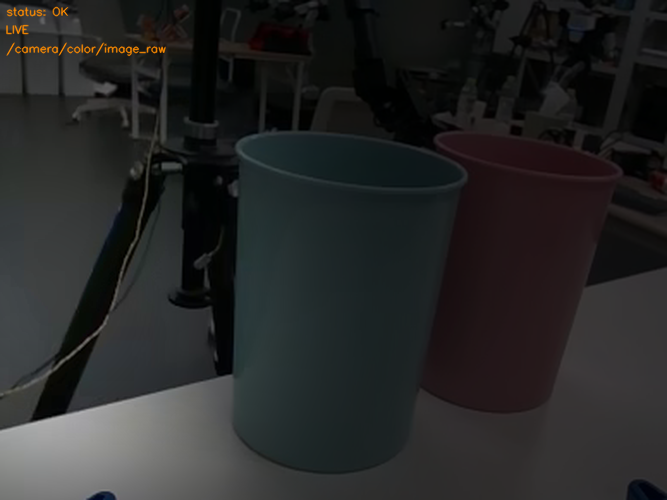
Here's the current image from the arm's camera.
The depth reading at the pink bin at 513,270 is fifty-five centimetres.
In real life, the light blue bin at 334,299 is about twenty-seven centimetres long.
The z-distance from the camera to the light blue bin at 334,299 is forty-four centimetres.
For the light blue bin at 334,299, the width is fourteen centimetres.
